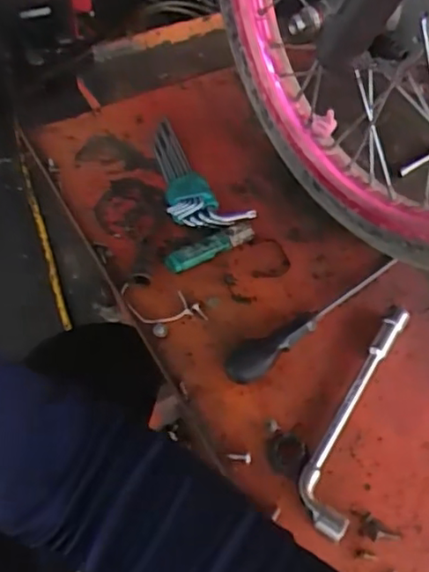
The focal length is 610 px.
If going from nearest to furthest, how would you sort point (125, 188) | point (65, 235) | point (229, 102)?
1. point (125, 188)
2. point (229, 102)
3. point (65, 235)

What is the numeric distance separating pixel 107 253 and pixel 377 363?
0.30 m

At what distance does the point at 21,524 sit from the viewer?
1.113 ft

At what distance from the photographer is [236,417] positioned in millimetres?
555

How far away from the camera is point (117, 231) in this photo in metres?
0.67

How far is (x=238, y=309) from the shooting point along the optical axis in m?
0.62

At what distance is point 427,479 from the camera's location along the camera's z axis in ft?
1.74

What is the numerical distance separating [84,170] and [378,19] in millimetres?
402

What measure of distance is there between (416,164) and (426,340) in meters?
0.25

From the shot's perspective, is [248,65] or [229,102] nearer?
[248,65]

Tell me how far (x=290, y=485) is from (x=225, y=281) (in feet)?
0.72

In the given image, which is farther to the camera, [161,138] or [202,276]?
[161,138]

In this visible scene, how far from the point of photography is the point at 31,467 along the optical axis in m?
0.32

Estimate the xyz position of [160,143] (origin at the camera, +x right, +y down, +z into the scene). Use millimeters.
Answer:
(-67, -177, 742)

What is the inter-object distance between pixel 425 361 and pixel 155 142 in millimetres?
409

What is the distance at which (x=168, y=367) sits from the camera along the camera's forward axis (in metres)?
0.59

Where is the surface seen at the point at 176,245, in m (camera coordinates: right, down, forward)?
(-0.042, -0.044, 0.662)

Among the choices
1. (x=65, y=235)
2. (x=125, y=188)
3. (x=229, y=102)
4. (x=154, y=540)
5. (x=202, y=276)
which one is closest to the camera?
(x=154, y=540)

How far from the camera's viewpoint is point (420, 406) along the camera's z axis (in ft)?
1.88

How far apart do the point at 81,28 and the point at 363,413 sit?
4.888 ft

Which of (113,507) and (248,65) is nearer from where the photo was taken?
(113,507)

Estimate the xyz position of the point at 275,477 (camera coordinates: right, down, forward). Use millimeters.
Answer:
(51, 159, 517)
